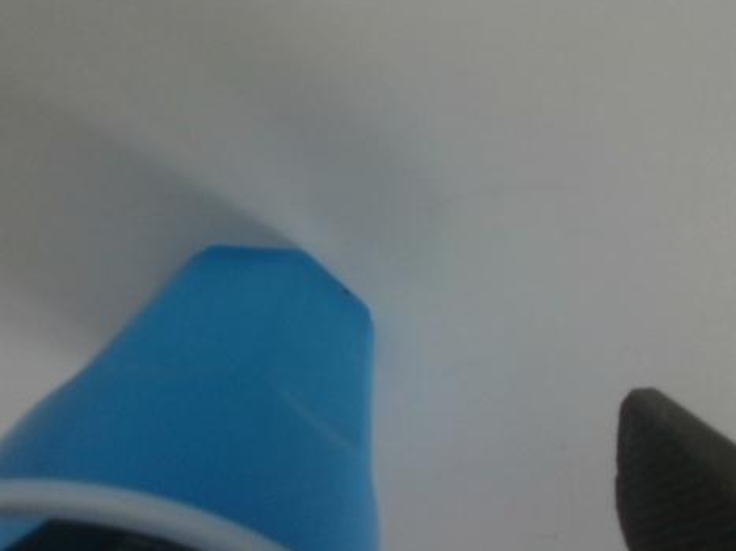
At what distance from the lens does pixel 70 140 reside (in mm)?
135

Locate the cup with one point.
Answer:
[215, 414]

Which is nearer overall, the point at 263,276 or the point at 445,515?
the point at 263,276

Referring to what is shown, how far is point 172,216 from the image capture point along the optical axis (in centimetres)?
14.0

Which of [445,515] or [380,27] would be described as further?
[445,515]

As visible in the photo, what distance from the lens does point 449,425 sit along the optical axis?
0.515 ft

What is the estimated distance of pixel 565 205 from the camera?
0.131 meters

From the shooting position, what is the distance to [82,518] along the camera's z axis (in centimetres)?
8.5

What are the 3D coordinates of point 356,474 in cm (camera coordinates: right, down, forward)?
(-0.2, 4.0, 14.2)

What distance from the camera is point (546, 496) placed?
164mm

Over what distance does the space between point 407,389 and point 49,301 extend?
76 mm

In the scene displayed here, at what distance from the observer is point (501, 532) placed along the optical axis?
0.558 ft

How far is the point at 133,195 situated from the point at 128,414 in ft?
0.155

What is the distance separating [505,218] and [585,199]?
1.5cm

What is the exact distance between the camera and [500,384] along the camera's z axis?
151 millimetres

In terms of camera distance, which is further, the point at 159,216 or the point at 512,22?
the point at 159,216

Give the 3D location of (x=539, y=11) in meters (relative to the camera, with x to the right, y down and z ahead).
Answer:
(0.028, -0.043, 0.116)
